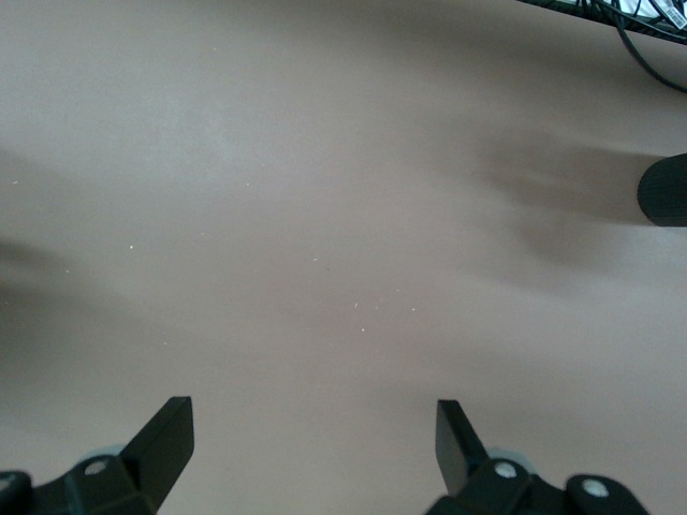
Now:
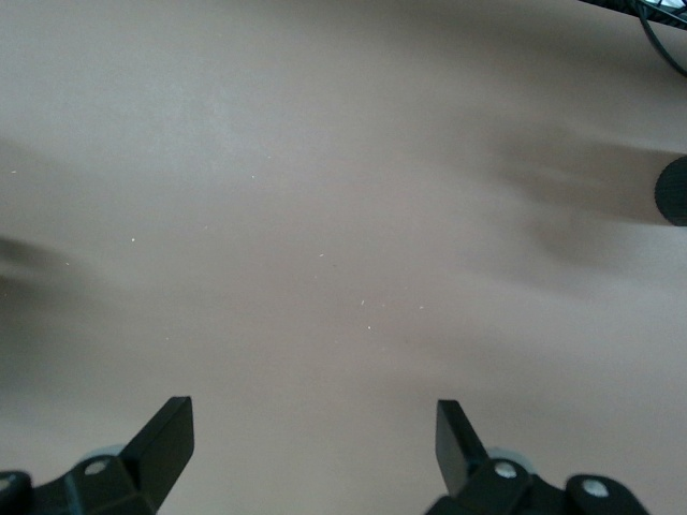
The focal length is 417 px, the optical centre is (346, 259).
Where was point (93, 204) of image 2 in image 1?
[92, 212]
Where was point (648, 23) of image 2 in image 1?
[626, 32]
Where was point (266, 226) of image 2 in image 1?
[261, 232]
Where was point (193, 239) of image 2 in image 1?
[190, 246]
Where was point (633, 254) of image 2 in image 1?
[619, 255]
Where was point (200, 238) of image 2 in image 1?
[196, 245]
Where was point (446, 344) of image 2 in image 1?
[438, 346]
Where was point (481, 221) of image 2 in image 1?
[470, 224]
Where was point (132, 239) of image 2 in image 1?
[130, 246]
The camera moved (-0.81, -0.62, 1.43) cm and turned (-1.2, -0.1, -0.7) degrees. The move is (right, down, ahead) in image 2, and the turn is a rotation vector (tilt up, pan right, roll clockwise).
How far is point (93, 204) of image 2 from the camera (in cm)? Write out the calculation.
Match in image 1: (92, 212)
Lens distortion: small
Corrected for the turn = (92, 212) rotated by (1.2, 0.1, 0.7) degrees = (93, 200)
Disparity in y = 200 - 204 = -4 px, too small to triangulate
Depth ≈ 58.1 cm
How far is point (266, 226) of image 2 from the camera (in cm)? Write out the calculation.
Match in image 1: (261, 232)
Lens distortion: small
Corrected for the turn = (261, 232) rotated by (1.2, 0.1, 0.7) degrees = (262, 222)
Disparity in x = 262 - 266 = -4 px, too small to triangulate
Depth ≈ 57.6 cm
